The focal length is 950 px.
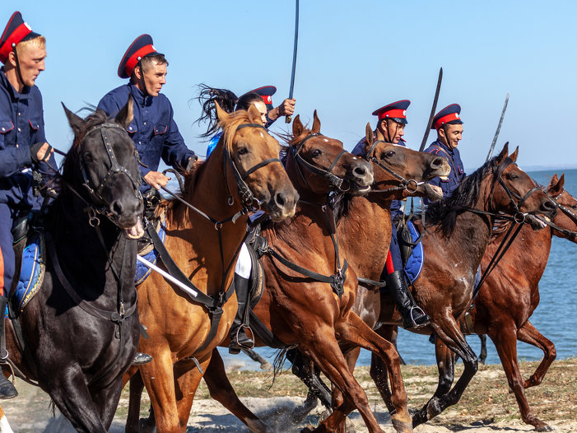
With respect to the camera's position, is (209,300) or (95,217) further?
(209,300)

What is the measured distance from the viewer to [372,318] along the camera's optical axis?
9794mm

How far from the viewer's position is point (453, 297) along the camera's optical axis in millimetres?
10355

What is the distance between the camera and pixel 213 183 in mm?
7165

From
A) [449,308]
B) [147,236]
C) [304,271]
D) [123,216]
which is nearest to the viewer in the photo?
[123,216]

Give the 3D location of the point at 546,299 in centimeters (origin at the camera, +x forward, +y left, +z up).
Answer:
(3479, -953, -305)

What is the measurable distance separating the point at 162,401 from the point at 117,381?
0.68 metres

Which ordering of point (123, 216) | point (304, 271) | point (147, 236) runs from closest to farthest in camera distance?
point (123, 216) → point (147, 236) → point (304, 271)

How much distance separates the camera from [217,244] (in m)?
7.28

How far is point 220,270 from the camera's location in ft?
23.9

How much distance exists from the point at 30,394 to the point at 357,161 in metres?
9.06

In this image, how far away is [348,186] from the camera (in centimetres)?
849

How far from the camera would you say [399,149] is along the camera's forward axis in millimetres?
9359

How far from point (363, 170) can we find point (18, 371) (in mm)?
3504

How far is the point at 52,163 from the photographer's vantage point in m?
6.44

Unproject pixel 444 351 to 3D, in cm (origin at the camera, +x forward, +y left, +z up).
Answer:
(1055, -175, -152)

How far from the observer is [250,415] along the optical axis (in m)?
9.50

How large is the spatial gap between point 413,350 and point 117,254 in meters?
20.1

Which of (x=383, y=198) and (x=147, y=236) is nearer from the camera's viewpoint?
(x=147, y=236)

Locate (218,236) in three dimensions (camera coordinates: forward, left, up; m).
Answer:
(7.25, 0.53, -0.15)

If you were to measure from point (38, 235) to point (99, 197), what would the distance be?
0.75 m

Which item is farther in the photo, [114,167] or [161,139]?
[161,139]

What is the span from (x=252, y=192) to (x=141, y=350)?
1.56m
